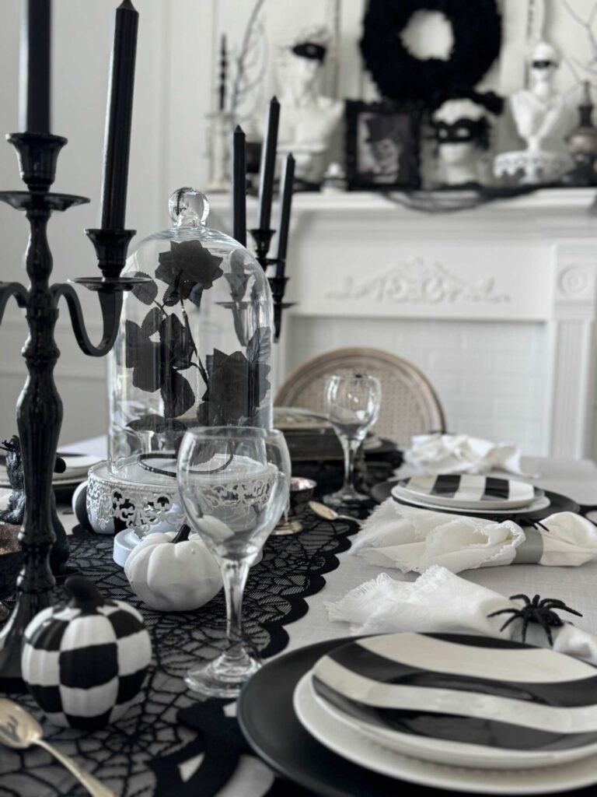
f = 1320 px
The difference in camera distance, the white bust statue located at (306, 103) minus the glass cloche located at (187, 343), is 207 cm.
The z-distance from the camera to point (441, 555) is 140 cm.
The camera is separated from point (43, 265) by 115 cm.
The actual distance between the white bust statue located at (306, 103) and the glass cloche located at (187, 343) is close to 220 cm.
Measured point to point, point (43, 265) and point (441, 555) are 53 cm apart.
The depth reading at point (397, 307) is 362 cm.
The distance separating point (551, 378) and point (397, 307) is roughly 46 cm.
